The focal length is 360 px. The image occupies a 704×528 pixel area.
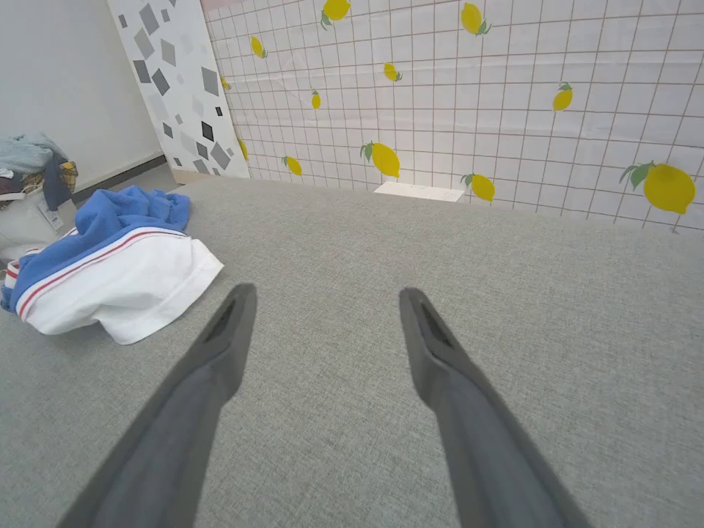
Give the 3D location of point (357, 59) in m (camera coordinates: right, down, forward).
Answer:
(0.013, -0.496, 0.873)

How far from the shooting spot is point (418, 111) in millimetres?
869

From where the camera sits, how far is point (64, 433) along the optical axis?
215mm

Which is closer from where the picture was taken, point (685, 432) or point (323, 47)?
point (685, 432)

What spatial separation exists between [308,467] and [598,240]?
0.962 ft

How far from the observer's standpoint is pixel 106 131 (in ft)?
5.561

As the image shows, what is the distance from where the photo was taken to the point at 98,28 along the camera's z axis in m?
1.538

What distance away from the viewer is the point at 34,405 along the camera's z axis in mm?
236

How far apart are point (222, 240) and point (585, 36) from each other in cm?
71.0

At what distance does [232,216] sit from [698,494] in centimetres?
42.9

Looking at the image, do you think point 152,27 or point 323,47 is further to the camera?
point 152,27

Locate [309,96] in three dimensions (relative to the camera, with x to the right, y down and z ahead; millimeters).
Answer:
(-119, -469, 998)

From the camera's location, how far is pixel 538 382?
0.208 m

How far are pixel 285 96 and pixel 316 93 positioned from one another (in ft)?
0.375

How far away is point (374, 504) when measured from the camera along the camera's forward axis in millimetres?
167

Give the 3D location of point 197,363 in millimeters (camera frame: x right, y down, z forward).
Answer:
(-34, 22, 76)

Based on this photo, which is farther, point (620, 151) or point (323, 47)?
point (323, 47)

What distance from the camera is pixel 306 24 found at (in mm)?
886

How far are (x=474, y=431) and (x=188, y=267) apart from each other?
10.91 inches

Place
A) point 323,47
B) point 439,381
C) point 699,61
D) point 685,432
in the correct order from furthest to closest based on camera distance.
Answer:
point 323,47 > point 699,61 > point 685,432 > point 439,381

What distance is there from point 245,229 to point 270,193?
0.369ft

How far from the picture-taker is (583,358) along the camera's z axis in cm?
21.9

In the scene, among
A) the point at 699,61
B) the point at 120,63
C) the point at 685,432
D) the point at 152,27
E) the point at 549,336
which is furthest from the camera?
the point at 120,63
